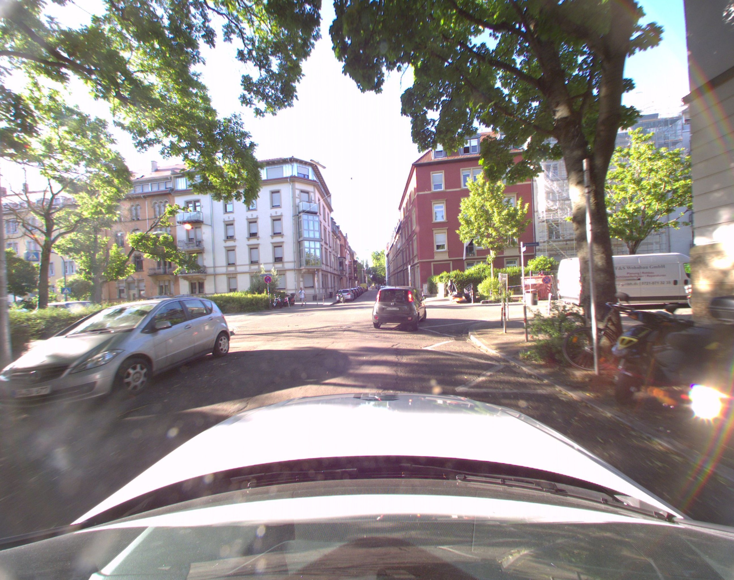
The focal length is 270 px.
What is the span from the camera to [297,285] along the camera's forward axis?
3286 cm

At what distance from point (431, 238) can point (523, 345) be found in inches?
987

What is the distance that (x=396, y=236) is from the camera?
5691 centimetres

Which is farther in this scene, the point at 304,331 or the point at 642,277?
the point at 642,277

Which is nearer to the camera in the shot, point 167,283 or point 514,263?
point 514,263

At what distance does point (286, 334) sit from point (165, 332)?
15.0 feet

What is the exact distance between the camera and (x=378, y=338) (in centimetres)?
789

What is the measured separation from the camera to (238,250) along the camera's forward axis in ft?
112

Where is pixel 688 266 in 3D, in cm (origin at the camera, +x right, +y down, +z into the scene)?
(672, -47, 584)

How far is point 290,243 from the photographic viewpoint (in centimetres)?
3289

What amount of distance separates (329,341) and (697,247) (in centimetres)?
854

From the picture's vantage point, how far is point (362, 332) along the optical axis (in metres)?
9.00

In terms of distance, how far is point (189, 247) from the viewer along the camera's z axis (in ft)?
111

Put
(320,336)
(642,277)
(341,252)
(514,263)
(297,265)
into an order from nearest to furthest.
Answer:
1. (320,336)
2. (642,277)
3. (514,263)
4. (297,265)
5. (341,252)

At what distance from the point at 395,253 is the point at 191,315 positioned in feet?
184

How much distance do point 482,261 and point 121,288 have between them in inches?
1840

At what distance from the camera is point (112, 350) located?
429cm

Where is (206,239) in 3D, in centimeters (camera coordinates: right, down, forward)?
(-2095, -613, 3467)

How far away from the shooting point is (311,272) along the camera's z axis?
33956 millimetres

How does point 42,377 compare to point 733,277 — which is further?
point 733,277

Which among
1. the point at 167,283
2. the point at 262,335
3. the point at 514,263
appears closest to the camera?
the point at 262,335

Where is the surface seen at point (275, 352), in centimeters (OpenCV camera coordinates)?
(-235, 154, 667)

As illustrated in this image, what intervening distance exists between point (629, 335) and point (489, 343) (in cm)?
358
